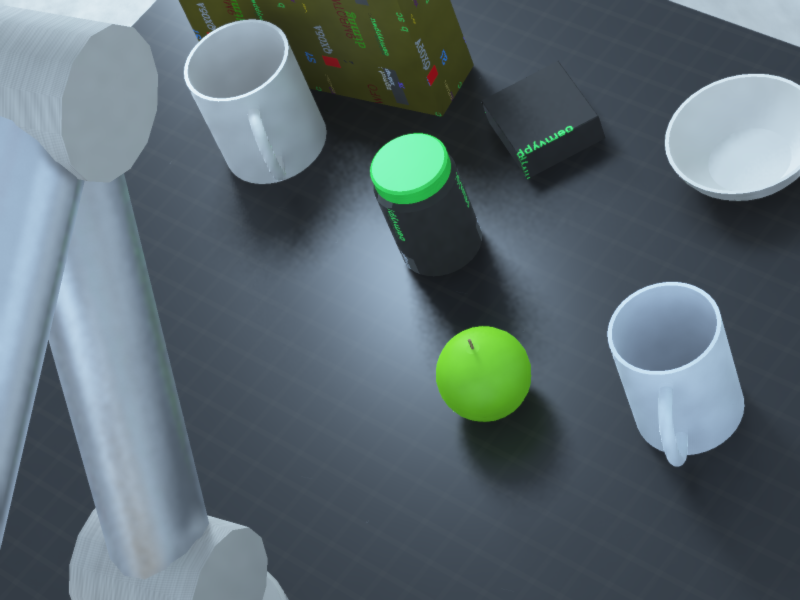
the mug at pixel 688,392 distance from viewpoint	1.6 m
the bowl at pixel 738,137 range from camera	1.8 m
sensor-to-jar at pixel 425,205 distance	1.8 m
the surface at 32,433 z distance from camera	1.8 m
